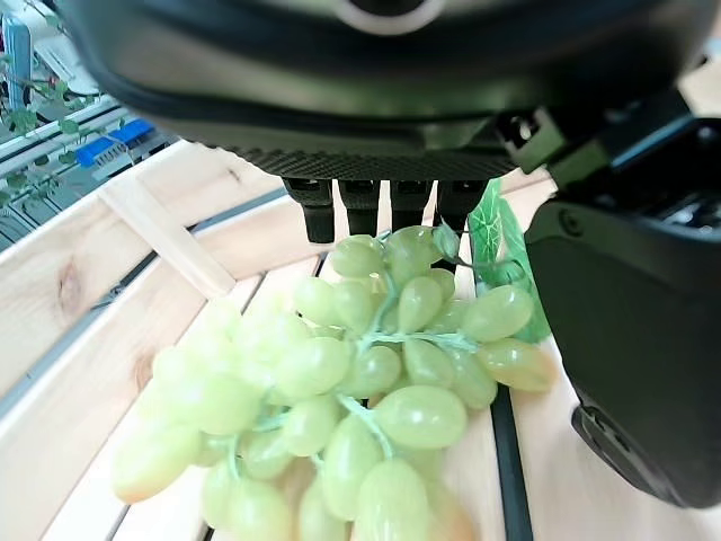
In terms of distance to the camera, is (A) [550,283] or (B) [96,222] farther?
(B) [96,222]

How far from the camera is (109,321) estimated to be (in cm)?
25.0

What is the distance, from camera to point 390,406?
0.337ft

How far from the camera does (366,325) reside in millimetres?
121

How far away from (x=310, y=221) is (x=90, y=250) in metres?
0.24

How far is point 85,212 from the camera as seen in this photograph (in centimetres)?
27.3

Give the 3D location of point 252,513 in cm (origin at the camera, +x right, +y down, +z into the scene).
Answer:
(-3.8, 7.1, 10.4)

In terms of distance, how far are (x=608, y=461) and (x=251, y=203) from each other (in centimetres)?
27.5

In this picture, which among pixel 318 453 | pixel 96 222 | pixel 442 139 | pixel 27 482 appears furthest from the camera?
pixel 96 222

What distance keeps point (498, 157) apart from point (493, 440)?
0.324 ft

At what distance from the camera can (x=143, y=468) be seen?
104 mm

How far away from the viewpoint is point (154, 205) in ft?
0.94

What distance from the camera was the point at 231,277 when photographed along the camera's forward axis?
327 millimetres

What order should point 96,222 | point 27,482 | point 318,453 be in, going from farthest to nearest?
point 96,222, point 27,482, point 318,453

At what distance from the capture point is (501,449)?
11.9cm

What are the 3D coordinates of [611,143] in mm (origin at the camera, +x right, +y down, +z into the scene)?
(34, -20, 50)

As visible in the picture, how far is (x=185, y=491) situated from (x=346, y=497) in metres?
0.12

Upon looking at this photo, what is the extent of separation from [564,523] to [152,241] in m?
0.33

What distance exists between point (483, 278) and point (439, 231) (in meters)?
0.05

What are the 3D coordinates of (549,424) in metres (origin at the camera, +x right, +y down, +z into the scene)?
(0.059, 0.049, 0.118)

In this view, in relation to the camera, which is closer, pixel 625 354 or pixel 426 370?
pixel 625 354

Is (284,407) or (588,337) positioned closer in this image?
(588,337)

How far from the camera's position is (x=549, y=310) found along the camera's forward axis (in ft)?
0.23
